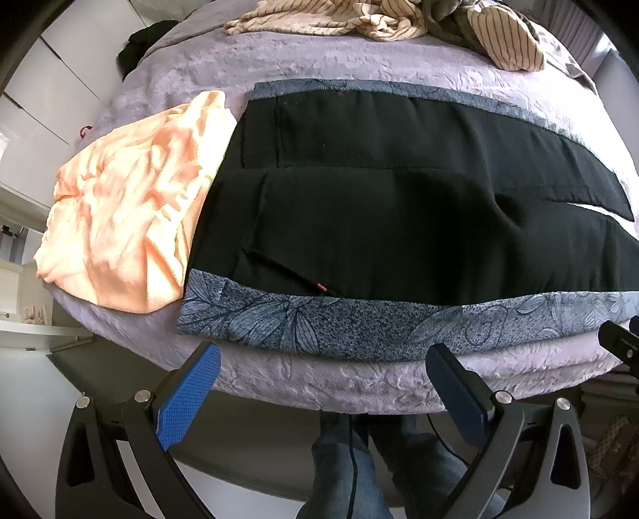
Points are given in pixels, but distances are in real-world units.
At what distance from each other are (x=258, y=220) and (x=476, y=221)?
195 mm

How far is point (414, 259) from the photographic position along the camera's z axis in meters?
0.197

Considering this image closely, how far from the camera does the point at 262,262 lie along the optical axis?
22.1 cm

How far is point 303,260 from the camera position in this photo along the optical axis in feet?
0.713

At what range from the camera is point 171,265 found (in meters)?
0.214

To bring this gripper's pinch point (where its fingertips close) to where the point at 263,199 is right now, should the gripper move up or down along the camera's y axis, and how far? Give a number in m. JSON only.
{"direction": "up", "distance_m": 0.102}

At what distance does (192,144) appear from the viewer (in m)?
0.242

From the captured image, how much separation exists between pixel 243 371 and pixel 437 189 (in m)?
0.255

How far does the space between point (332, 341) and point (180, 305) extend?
0.158 meters

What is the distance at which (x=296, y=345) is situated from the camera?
0.196 m

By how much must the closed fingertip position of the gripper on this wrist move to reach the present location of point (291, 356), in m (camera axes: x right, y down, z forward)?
(-0.026, 0.043, 0.083)

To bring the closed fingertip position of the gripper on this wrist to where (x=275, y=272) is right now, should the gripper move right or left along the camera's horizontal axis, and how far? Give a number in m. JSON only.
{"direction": "left", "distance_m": 0.040}

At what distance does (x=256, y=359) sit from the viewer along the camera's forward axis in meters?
0.219

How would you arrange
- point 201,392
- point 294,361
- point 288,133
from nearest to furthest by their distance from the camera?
point 201,392 < point 294,361 < point 288,133

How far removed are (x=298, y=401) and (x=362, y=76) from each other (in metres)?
0.442

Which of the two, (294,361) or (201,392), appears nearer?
(201,392)

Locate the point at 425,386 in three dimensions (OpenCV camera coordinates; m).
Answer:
(0.098, 0.108, 0.197)

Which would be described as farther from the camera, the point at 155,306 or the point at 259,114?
the point at 259,114

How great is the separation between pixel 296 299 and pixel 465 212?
0.546 feet

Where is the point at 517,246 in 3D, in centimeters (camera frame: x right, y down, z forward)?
(17.0, -2.1, 16.2)

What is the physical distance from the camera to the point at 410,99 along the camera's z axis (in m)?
0.262

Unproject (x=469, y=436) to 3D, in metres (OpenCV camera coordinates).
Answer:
(0.052, 0.058, 0.060)

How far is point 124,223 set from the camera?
246 millimetres

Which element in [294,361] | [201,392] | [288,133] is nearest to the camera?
[201,392]

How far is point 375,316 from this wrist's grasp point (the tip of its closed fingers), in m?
0.074
